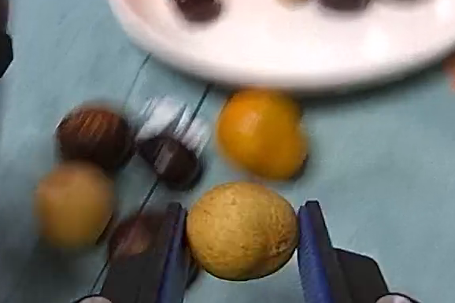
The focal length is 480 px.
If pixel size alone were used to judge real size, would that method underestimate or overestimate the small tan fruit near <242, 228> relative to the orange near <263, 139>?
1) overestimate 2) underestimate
1
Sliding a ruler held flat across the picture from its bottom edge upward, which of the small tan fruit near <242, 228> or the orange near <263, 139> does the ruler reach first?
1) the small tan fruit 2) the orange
1
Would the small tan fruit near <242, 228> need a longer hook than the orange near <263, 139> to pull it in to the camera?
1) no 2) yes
1
